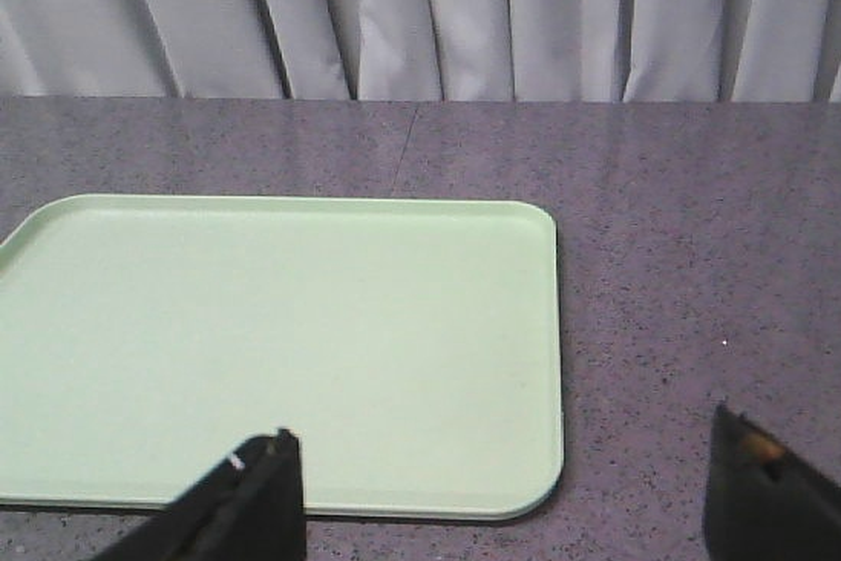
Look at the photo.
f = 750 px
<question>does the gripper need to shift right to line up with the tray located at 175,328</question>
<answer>Nope</answer>
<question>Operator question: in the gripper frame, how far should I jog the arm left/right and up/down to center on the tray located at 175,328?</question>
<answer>19.3 cm to the left, 12.0 cm down</answer>
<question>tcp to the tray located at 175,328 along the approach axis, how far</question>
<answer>31.9 cm</answer>
